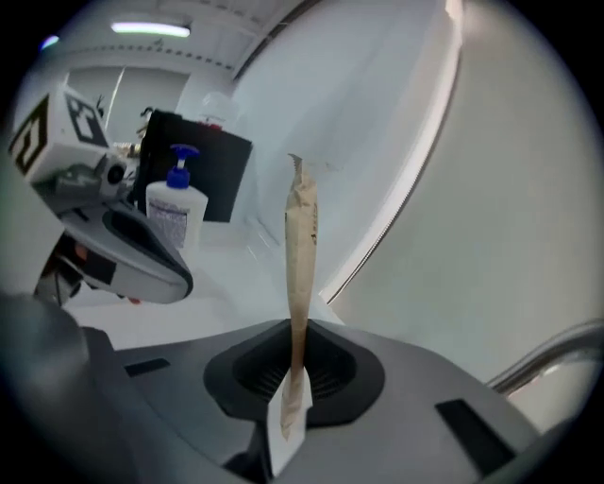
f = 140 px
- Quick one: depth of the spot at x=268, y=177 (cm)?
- 37.9 cm
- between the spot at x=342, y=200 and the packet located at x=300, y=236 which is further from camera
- the spot at x=342, y=200
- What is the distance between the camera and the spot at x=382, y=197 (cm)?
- 24.2 cm
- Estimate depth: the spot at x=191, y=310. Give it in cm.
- 16.1 cm
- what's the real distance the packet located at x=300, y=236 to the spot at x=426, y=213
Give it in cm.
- 29.9 cm
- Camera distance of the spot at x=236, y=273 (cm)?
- 25.6 cm
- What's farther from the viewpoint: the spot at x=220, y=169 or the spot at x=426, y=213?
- the spot at x=220, y=169
